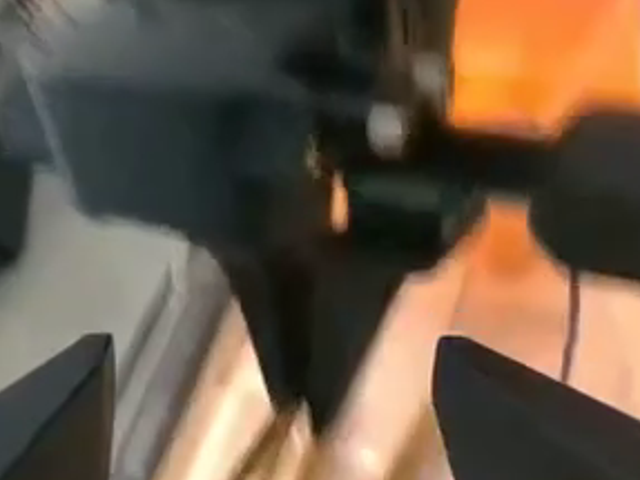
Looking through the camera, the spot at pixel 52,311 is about 2055 millimeters away.
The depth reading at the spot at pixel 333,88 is 115 millimeters.
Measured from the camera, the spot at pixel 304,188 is 111 millimeters away.
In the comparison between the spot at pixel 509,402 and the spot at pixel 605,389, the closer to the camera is the spot at pixel 509,402.
